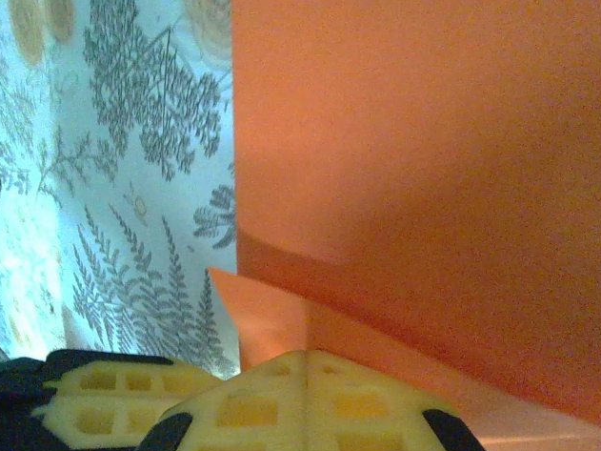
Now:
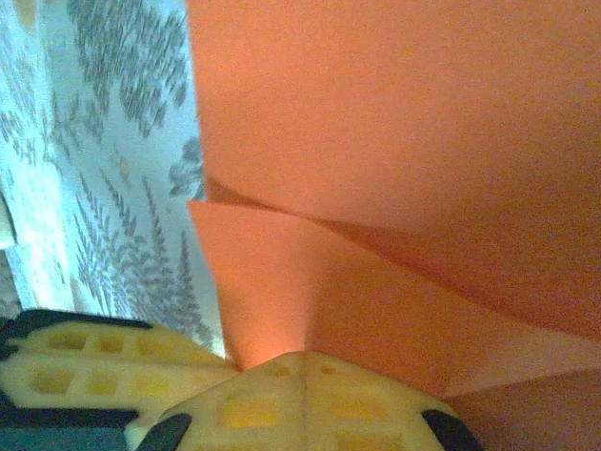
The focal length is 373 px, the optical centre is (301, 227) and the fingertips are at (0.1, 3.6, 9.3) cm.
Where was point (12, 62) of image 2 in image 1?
[8, 93]
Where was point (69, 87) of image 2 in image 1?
[78, 124]
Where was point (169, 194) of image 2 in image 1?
[192, 234]
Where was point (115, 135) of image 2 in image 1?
[132, 175]
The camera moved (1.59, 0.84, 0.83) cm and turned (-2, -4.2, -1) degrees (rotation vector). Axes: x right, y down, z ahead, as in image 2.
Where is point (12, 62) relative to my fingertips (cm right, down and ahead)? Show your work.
Same point in image 1: (8, 93)
Lens distortion: small
Without the rotation = (8, 93) rotated by (2, 4.2, 1) degrees = (49, 81)
Shift in x = 49 - 12 = 37 px
Pixels from centre = 49 - 301 = -252 px
Depth = (focal length * move right - pixels from centre * move ahead) / shift = (373 * 1.59 - (-252) * 0.83) / 37 = (593.07 - (-209.16)) / 37 = 802.23 / 37 = 21.7 cm
Right of the camera ≈ -17.0 cm
Down from the camera ≈ -9.7 cm
Offset = (right, down, depth) - fingertips = (-17.0, -9.7, 21.7) - (0.1, 3.6, 9.3) = (-17.1, -13.3, 12.4) cm
Between the fingers? no
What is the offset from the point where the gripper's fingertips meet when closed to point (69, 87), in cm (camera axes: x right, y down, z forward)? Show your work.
Same point in image 1: (78, 124)
Lens distortion: small
Without the rotation = (78, 124) rotated by (2, 4.2, 1) degrees = (113, 111)
Shift in x = 113 - 69 = 44 px
Pixels from centre = 113 - 301 = -188 px
Depth = (focal length * move right - pixels from centre * move ahead) / shift = (373 * 1.59 - (-188) * 0.83) / 44 = (593.07 - (-156.04)) / 44 = 749.11 / 44 = 17.0 cm
Right of the camera ≈ -10.8 cm
Down from the camera ≈ -6.5 cm
Offset = (right, down, depth) - fingertips = (-10.8, -6.5, 17.0) - (0.1, 3.6, 9.3) = (-10.9, -10.1, 7.7) cm
Between the fingers? no
